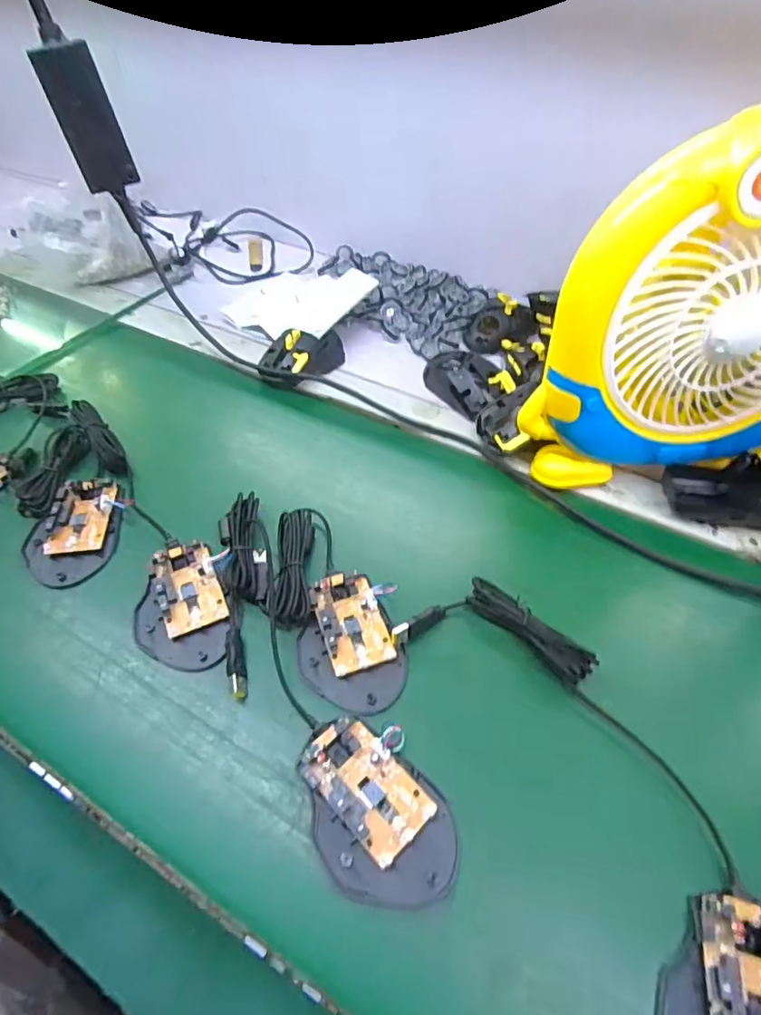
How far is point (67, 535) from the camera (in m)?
0.452
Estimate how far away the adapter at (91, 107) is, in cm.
51.6
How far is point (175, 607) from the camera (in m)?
0.408
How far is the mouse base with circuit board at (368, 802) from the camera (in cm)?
32.3
